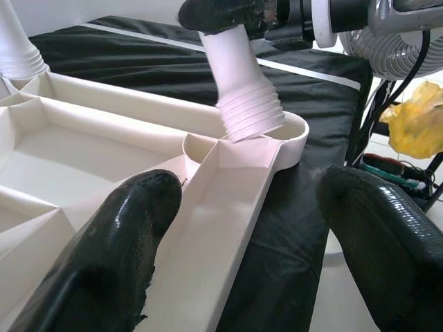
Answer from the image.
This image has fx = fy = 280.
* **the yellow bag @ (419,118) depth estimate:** 93.3 cm
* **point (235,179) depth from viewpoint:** 24.3 cm
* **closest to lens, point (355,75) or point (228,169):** point (228,169)
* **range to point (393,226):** 6.3 cm
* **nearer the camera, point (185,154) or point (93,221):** point (93,221)
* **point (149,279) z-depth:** 7.9 cm
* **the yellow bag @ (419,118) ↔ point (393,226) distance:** 107.0 cm
